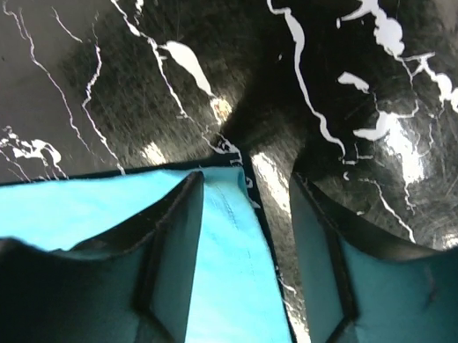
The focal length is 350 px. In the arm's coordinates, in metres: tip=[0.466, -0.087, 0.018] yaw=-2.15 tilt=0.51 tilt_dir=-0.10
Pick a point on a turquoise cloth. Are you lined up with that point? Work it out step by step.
Turquoise cloth: at (237, 305)
Where the gripper would land: (249, 172)
Offset right in the picture ≈ -0.008 m
Offset up in the picture ≈ -0.092 m
Picture right, in the arm's axes = (cos(yaw), sin(yaw)) = (cos(-2.15), sin(-2.15)) = (-0.547, -0.837)
Picture up, in the arm's axes = (-sin(yaw), cos(yaw)) = (0.837, -0.547)
Move = offset right × picture right + offset up × picture up = -0.008 × (-0.547, -0.837) + (-0.092) × (0.837, -0.547) = (-0.073, 0.057) m
Target = tip + move = (0.466, -0.087) + (-0.073, 0.057) = (0.393, -0.030) m
Distance to move = √((-0.073)² + 0.057²) = 0.093 m
Lined up (within 0.02 m)? 0.093 ≥ 0.02, so no
